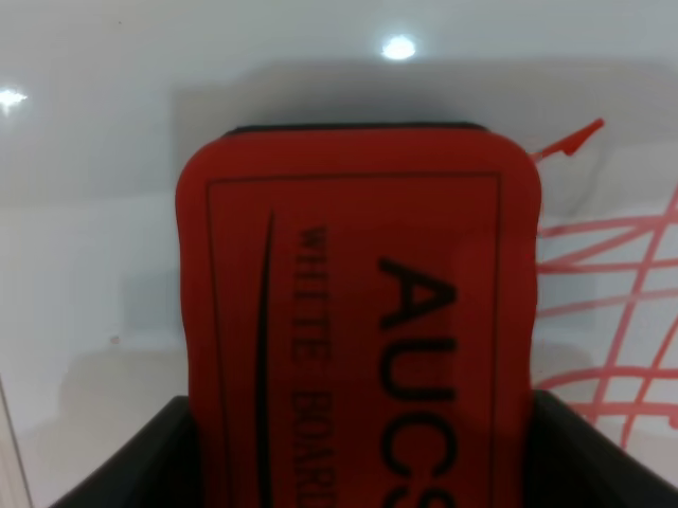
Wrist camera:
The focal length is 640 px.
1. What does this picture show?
A red block with black lettering is in front of a shiny white surface that has red marker lines on it.
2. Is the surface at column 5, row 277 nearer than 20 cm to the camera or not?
yes
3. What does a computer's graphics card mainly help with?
Drawing images on the screen.
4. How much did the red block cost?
The photo can't tell me that.
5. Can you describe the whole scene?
A red, round-cornered block with sideways black text fills the middle of the view, with dark gripper parts on both sides near the bottom. Behind it is a glossy white surface with shadows and two bright reflections. Red lines are drawn across the surface on the right.
